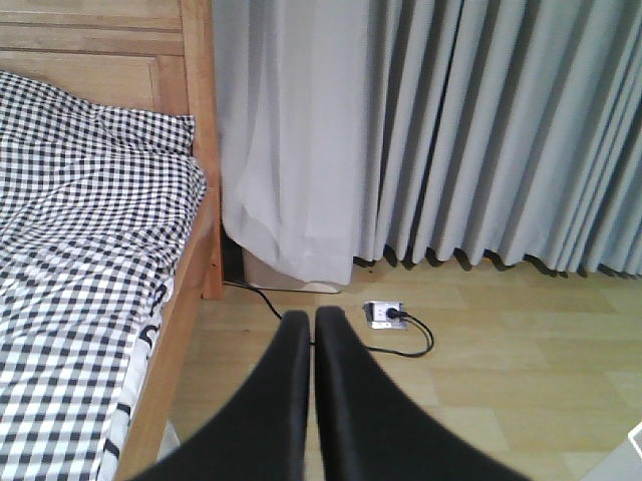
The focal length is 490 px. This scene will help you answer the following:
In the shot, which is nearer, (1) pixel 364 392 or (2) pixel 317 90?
(1) pixel 364 392

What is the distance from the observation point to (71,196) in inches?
39.68

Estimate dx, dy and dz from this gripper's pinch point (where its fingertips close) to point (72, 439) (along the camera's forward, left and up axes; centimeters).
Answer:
(41.0, 24.8, -19.6)

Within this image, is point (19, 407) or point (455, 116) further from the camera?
point (455, 116)

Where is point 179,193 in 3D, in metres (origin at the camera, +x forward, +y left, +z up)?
(1.058, 0.277, 0.059)

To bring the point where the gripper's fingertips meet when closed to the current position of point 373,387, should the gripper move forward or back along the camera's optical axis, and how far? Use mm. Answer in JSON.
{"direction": "back", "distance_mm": 35}

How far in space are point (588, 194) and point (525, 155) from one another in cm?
23.8

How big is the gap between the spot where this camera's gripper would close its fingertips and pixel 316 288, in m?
1.504

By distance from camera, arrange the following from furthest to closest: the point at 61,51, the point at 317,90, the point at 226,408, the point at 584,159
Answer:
the point at 584,159 → the point at 317,90 → the point at 61,51 → the point at 226,408

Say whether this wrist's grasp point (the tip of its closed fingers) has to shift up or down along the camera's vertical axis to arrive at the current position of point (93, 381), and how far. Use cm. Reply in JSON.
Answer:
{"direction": "down", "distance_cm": 15.3}

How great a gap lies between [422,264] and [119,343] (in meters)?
1.331

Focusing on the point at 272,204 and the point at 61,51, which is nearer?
the point at 61,51

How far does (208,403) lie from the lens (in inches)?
48.43

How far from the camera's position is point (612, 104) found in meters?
1.487

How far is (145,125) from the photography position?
1.228 m

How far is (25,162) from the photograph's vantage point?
1045 mm

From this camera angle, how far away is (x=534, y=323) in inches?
61.79

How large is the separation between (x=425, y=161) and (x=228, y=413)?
5.086ft

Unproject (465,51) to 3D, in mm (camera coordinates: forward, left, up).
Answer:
(1399, -427, 472)

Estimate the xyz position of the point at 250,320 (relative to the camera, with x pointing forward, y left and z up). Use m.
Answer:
(1.498, 0.181, -0.292)

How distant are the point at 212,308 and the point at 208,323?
0.069 meters

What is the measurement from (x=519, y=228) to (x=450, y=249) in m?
0.230

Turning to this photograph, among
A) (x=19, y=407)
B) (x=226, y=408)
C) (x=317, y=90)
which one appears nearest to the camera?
(x=226, y=408)

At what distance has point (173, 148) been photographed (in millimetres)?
1242

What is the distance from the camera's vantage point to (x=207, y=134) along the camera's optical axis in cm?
128.8

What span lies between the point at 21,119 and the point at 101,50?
0.807 ft

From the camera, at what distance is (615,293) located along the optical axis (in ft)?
5.680
